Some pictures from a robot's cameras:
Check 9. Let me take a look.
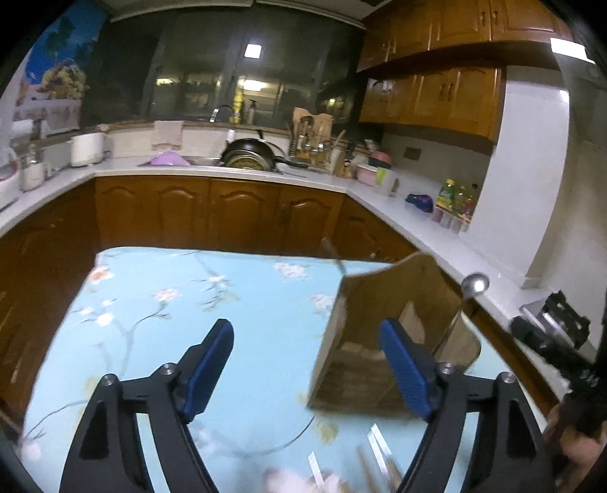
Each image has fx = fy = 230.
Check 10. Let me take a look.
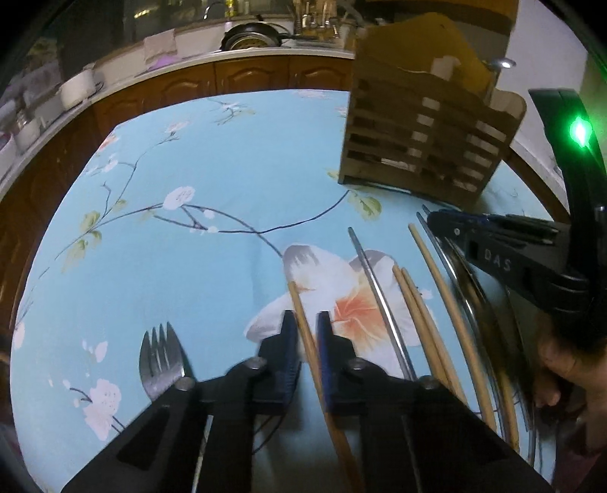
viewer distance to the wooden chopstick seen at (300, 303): 0.14 m.
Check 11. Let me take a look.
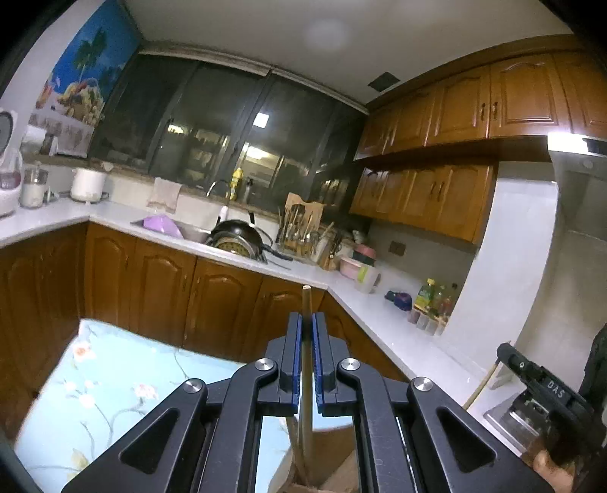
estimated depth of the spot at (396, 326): 0.94 m.
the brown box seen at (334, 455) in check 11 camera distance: 0.18 m.
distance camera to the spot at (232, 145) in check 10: 0.24 m.
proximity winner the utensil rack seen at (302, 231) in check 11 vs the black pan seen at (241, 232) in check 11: The black pan.
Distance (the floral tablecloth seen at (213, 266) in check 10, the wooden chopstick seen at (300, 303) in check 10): 0.06 m.
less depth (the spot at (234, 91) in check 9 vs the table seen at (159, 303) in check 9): The table seen at (159, 303) in check 9.
